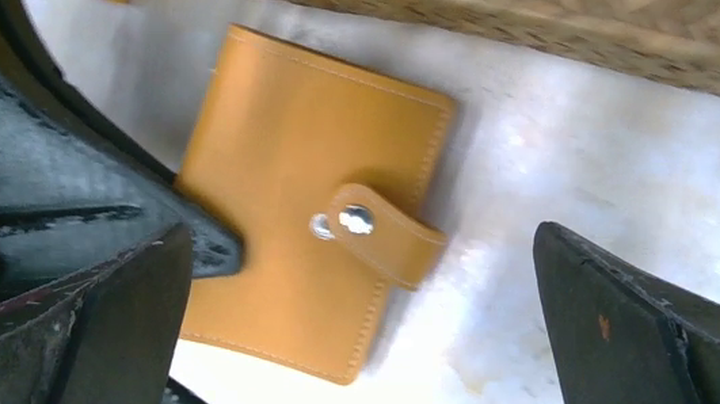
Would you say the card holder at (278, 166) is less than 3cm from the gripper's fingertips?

nope

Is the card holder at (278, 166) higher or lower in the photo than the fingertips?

higher

